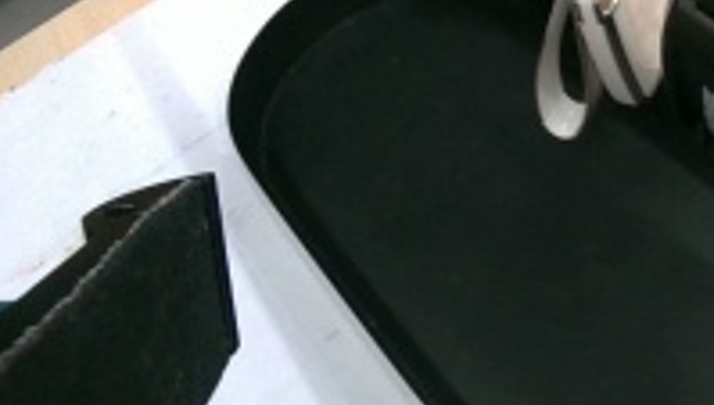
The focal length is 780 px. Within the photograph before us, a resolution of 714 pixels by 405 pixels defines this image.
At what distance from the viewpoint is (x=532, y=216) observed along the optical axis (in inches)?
11.82

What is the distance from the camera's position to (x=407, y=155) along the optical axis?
344 mm

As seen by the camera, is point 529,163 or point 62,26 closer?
point 529,163

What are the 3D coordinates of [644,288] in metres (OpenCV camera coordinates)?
(0.101, 0.031, 0.264)

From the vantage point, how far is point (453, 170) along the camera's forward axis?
12.96 inches

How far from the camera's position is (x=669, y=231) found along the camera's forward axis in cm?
27.2

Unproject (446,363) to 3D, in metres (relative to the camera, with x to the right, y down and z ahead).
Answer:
(0.033, 0.058, 0.280)

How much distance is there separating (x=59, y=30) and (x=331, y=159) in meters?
0.28

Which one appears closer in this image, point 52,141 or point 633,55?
point 633,55

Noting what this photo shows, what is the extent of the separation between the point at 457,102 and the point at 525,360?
0.13m

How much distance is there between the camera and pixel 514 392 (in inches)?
10.37

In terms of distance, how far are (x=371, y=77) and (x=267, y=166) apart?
6.5 cm

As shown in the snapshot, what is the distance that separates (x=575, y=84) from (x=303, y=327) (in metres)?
0.14

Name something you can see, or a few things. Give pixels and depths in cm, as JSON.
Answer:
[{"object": "pale strap", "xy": [557, 91], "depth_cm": 24.7}]

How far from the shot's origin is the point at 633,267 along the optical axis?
0.27m

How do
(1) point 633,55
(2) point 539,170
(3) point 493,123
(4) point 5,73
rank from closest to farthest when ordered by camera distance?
1. (1) point 633,55
2. (2) point 539,170
3. (3) point 493,123
4. (4) point 5,73

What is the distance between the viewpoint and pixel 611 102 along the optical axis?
12.42 inches

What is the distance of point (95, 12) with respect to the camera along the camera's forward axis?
54.7 cm
